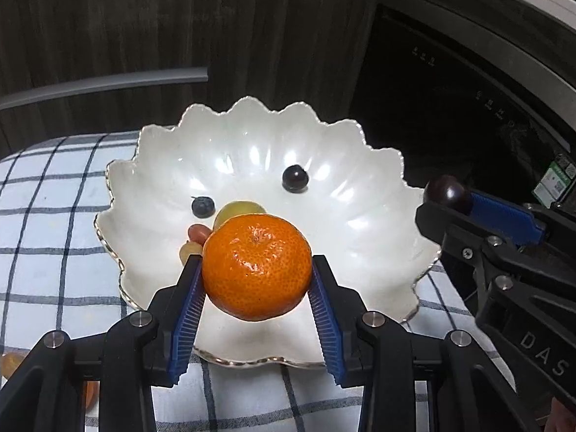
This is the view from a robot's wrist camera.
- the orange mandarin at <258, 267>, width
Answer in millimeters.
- 40 millimeters
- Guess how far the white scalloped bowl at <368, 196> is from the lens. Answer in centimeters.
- 29.6 centimeters
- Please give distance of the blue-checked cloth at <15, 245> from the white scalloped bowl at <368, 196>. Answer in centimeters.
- 37.3 centimeters
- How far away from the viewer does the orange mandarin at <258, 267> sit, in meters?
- 0.099 meters
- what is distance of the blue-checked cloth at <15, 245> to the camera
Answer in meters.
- 0.233 meters
